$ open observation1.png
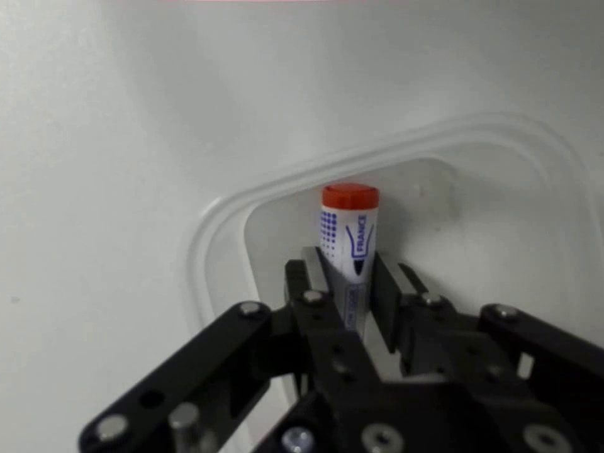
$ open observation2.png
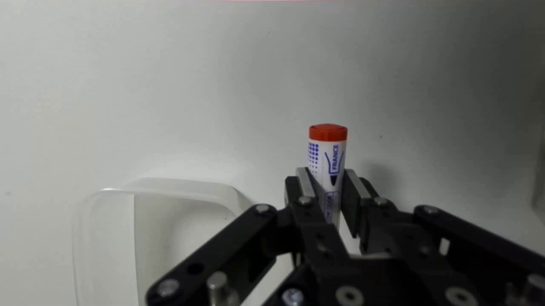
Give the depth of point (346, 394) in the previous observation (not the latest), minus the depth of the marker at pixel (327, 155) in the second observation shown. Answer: -7.0 centimeters
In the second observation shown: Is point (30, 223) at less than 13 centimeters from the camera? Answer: No
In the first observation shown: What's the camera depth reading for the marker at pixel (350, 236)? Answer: Approximately 15.7 centimeters
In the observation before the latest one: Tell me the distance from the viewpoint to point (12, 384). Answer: Approximately 18.4 centimeters
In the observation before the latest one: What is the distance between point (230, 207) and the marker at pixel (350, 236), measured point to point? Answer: Approximately 4.7 centimeters
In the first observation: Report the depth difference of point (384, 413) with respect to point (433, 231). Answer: Approximately -9.7 centimeters
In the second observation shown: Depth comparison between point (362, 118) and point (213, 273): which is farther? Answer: Point (362, 118)
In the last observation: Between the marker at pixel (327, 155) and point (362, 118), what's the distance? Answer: Approximately 8.1 centimeters
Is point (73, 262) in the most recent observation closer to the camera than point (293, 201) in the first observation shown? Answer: No
